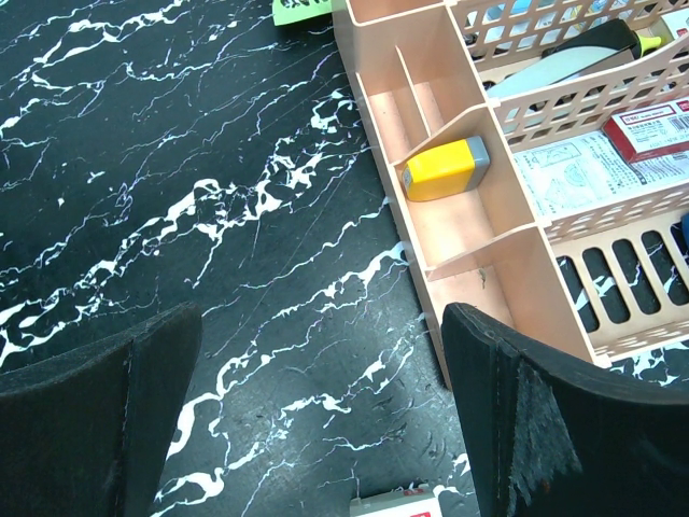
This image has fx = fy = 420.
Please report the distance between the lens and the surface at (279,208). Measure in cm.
33.9
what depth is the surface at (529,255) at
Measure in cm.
25.3
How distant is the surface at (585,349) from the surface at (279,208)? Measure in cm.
23.2
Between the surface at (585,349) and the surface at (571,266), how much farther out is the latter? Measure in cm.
9.6
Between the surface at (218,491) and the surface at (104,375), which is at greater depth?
surface at (218,491)
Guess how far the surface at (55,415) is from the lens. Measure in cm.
7.1
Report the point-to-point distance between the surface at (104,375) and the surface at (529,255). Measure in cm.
23.3
